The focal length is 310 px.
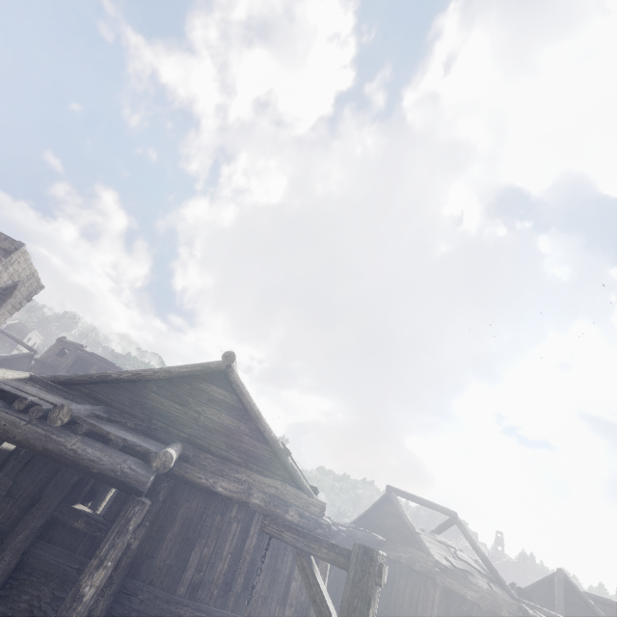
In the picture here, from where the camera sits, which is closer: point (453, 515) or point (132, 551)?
point (132, 551)

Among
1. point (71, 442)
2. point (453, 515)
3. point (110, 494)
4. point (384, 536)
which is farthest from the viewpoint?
point (453, 515)

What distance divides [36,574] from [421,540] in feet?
53.3

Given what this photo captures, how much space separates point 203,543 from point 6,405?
17.8 feet

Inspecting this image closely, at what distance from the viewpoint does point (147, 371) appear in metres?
9.05

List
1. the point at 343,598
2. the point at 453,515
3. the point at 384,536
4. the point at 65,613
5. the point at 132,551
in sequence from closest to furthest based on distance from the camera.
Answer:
the point at 343,598 → the point at 65,613 → the point at 132,551 → the point at 384,536 → the point at 453,515

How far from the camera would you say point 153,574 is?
715 centimetres

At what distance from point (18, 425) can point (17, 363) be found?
35.9m

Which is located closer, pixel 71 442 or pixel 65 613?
pixel 65 613

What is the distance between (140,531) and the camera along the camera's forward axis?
7223 mm

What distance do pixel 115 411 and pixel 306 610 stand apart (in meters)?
7.11

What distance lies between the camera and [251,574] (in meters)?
7.68

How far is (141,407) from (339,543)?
51.2 ft

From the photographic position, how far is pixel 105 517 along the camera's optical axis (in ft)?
24.0

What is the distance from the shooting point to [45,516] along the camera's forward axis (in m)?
6.85

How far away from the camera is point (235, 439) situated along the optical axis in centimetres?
911

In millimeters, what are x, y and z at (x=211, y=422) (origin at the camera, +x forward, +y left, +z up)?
(9109, 2861, -3373)

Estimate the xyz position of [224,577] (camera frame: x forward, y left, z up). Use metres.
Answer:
(7.49, 2.05, -6.54)

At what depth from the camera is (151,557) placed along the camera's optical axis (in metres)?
7.28

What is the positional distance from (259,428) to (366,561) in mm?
6532

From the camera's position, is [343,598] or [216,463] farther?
[216,463]

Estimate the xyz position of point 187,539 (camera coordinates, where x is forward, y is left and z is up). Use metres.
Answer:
(7.66, 3.00, -5.73)

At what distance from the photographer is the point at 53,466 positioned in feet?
24.7
